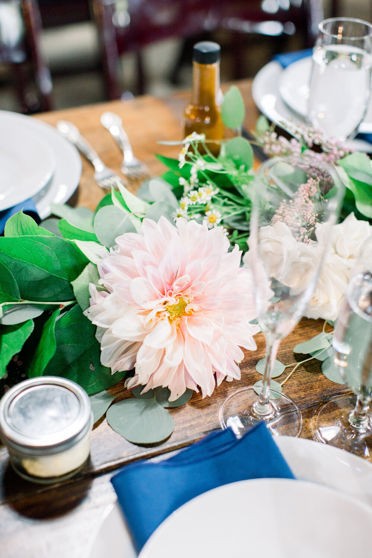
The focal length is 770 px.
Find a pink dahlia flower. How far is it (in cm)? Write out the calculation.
Location: (174, 307)
Edges: (150, 220), (204, 396)
Apparent size = sqrt((204 - 150)**2 + (396 - 220)**2) = 184 px
Physical size ~ 14.5 cm
Depth = focal length * physical size / apparent size = 770 * 14.5 / 184 = 60.7 cm
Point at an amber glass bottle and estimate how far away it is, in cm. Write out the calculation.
Location: (205, 94)
Edges: (205, 41), (208, 147)
Apparent size = sqrt((208 - 205)**2 + (147 - 41)**2) = 106 px
Physical size ~ 11.6 cm
Depth = focal length * physical size / apparent size = 770 * 11.6 / 106 = 84.3 cm
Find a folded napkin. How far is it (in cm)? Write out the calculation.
Location: (193, 476)
Edges: (121, 506), (275, 444)
Apparent size = sqrt((275 - 121)**2 + (506 - 444)**2) = 166 px
Physical size ~ 11.9 cm
Depth = focal length * physical size / apparent size = 770 * 11.9 / 166 = 55.2 cm
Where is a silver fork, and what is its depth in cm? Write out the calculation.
Location: (89, 154)
Edges: (60, 120), (114, 187)
Apparent size = sqrt((114 - 60)**2 + (187 - 120)**2) = 86 px
Physical size ~ 10.6 cm
Depth = focal length * physical size / apparent size = 770 * 10.6 / 86 = 94.9 cm
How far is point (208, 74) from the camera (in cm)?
82.5
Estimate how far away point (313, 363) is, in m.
0.669
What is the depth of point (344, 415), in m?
0.627
